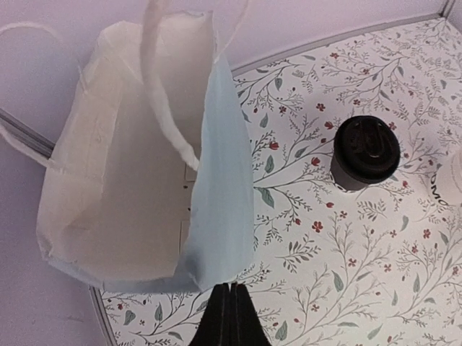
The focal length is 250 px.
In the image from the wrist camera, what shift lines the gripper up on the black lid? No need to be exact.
16 cm right / 0 cm up.
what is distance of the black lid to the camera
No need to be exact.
Approx. 25 cm.
